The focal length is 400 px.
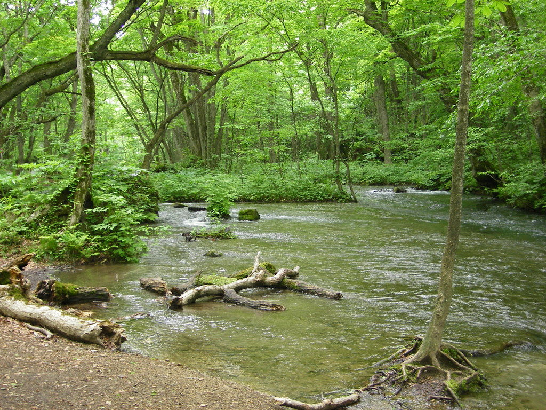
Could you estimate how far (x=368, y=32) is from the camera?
18688 millimetres

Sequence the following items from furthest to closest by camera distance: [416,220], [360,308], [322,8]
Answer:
[322,8]
[416,220]
[360,308]

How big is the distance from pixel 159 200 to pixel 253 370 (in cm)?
1541

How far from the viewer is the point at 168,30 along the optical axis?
20.6 meters

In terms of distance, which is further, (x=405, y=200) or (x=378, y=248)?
(x=405, y=200)

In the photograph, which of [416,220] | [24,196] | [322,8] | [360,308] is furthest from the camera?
[322,8]

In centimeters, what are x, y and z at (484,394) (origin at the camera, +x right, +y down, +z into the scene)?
(197, 175, 371)

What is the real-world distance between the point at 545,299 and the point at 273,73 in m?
21.6

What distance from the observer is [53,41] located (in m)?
16.7

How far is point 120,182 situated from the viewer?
10352mm

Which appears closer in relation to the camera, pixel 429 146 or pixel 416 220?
pixel 416 220

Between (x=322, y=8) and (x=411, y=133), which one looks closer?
(x=322, y=8)

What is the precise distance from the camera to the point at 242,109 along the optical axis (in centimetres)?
2603

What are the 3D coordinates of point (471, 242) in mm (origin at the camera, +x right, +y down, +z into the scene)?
(5345, 997, 10773)

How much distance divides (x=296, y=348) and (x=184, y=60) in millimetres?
14322

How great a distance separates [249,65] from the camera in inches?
866

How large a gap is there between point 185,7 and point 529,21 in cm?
1504

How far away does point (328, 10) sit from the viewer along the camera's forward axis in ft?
59.9

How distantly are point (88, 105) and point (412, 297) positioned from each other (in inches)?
318

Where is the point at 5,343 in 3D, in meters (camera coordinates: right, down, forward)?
(-2.54, 1.31, 3.80)

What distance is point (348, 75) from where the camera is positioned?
69.4 ft

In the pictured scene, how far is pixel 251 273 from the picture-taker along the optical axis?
6.95 metres

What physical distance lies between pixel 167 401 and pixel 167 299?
10.3ft
